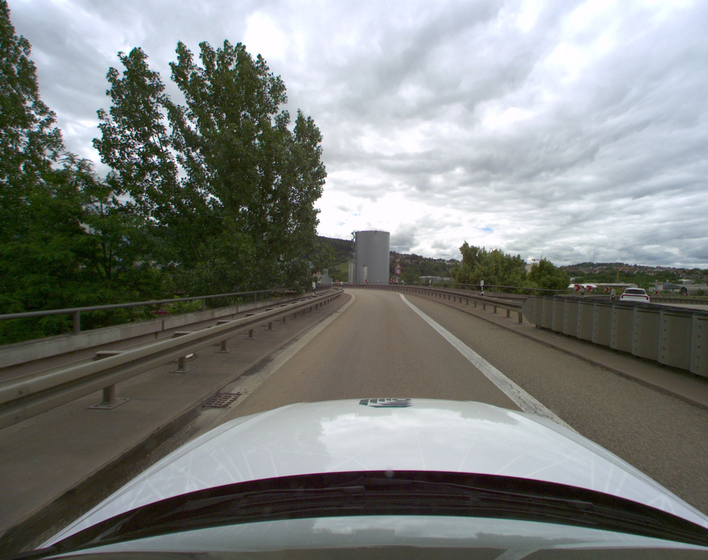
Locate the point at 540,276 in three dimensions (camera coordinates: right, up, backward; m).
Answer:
(22.73, 0.48, -36.68)

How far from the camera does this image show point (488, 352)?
6.33 meters

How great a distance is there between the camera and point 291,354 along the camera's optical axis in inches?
262

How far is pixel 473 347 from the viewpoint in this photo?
267 inches

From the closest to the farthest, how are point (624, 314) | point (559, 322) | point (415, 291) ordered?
point (624, 314), point (559, 322), point (415, 291)

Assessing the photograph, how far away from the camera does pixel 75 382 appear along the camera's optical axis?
3.17m

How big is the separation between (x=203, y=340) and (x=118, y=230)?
8148 mm

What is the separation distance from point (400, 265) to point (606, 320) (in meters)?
34.9

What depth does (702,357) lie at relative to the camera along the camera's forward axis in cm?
388

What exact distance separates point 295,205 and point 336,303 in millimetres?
7548

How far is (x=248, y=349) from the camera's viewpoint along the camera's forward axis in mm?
6942

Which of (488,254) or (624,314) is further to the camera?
(488,254)

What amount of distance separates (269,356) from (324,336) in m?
2.30

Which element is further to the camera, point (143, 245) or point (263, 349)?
point (143, 245)

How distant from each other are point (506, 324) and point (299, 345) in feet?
20.7

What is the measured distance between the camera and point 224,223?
1257 cm

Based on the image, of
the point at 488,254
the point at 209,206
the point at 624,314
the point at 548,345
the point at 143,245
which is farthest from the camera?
the point at 488,254

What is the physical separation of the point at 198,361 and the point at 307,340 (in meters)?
2.75

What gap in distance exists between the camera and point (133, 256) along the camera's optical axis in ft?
40.3

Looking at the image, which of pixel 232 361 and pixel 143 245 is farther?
pixel 143 245

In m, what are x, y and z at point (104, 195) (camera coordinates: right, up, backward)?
(-8.61, 2.89, -11.80)

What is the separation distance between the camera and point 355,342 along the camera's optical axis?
7.83 metres

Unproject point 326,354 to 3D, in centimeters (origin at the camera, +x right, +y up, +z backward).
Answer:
(-53, -149, -655)
